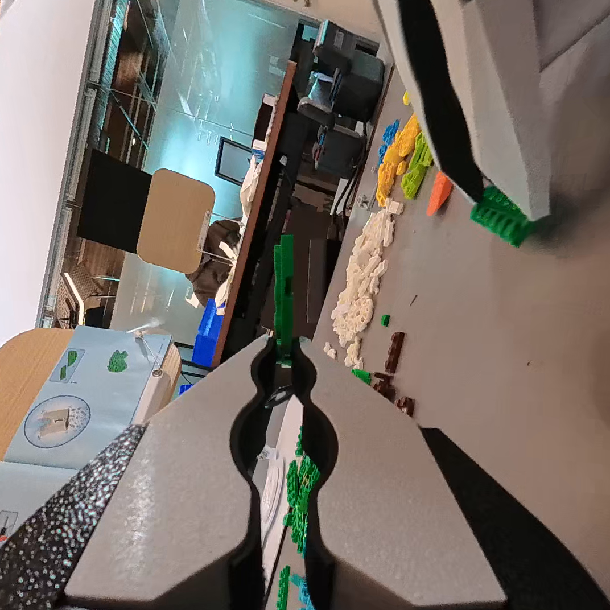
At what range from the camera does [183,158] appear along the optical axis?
408.1cm

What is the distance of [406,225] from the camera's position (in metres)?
0.338

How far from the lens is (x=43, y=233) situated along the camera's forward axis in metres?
3.775

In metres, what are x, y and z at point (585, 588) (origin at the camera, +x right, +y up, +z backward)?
(0.040, -0.041, -0.061)

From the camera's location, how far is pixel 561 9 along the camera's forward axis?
0.458ft

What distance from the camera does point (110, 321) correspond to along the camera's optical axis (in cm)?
395.4

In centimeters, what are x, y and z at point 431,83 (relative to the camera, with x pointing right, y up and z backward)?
(4.6, 7.9, -19.2)

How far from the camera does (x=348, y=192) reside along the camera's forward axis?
60.3 cm

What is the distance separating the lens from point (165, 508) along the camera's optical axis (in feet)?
0.232

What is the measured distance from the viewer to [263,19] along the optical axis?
414.0cm

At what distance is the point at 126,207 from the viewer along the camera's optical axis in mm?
1682

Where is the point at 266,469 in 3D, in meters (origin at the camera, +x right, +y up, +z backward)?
(-0.059, -0.246, -0.643)
